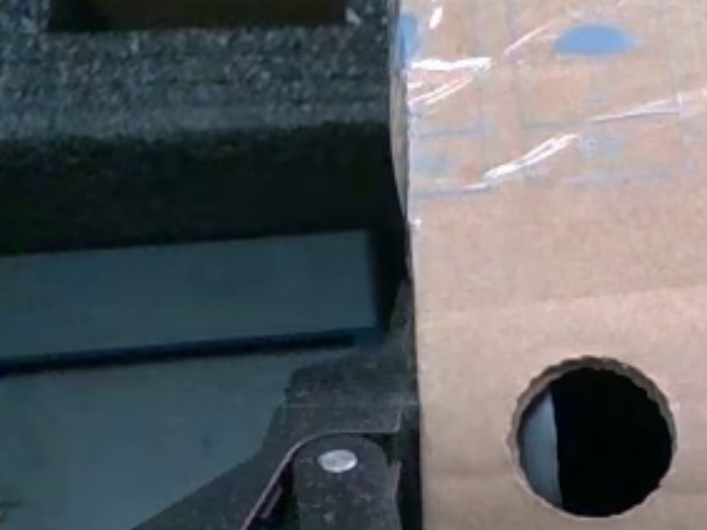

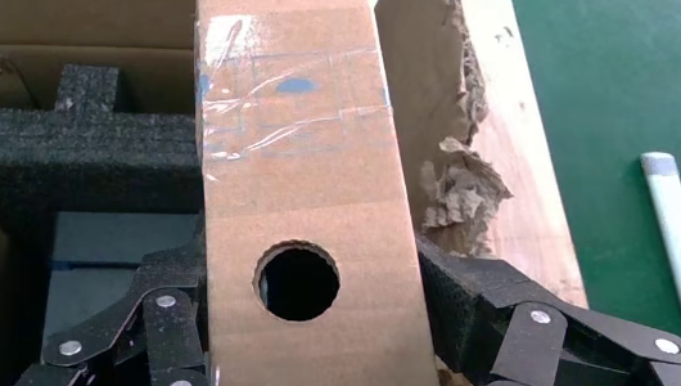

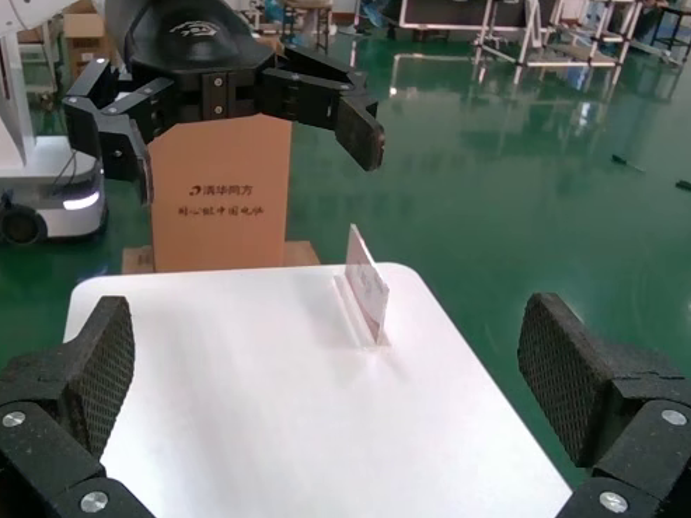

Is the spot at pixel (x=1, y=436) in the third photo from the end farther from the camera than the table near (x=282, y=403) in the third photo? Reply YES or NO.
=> NO
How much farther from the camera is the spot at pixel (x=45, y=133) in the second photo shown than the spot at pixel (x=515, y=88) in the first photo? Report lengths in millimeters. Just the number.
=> 188
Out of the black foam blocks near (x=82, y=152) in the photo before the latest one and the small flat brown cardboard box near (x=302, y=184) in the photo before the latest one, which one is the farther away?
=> black foam blocks
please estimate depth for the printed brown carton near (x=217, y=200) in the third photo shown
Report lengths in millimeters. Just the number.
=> 1391
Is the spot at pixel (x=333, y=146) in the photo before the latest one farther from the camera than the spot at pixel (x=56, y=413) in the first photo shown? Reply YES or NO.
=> NO
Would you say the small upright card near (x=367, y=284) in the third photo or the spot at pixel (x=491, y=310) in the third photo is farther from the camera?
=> spot at pixel (x=491, y=310) in the third photo
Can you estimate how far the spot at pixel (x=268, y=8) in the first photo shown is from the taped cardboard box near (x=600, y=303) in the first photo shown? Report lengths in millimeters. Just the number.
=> 296
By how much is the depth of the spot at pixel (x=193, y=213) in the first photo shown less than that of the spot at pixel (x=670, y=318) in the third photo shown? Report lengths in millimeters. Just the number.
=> 1449
